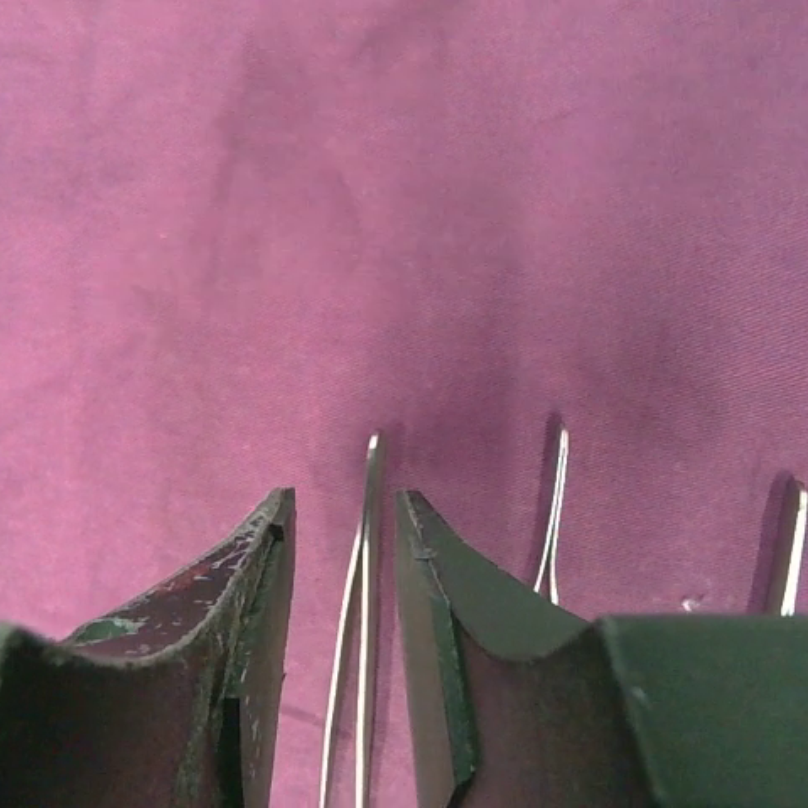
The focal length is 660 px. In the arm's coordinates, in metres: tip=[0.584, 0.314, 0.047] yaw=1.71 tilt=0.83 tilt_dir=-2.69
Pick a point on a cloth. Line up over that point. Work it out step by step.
Cloth: pixel (154, 250)
Spot straight below the gripper: (365, 486)
Offset right in the image ≈ -0.056 m
Offset up in the image ≈ 0.058 m
Image right, in the arm's axes = (cos(yaw), sin(yaw)) = (cos(1.71), sin(1.71)) = (-0.139, 0.990)
Image up, in the arm's axes = (-sin(yaw), cos(yaw)) = (-0.990, -0.139)
Move = offset right × image right + offset up × image up = -0.056 × (-0.139, 0.990) + 0.058 × (-0.990, -0.139) = (-0.050, -0.064) m
Target = tip + move = (0.584, 0.314) + (-0.050, -0.064) = (0.534, 0.250) m
Length of the move = √((-0.050)² + (-0.064)²) = 0.081 m
Lined up to begin with (within 0.02 m)? 0.081 ≥ 0.02, so no
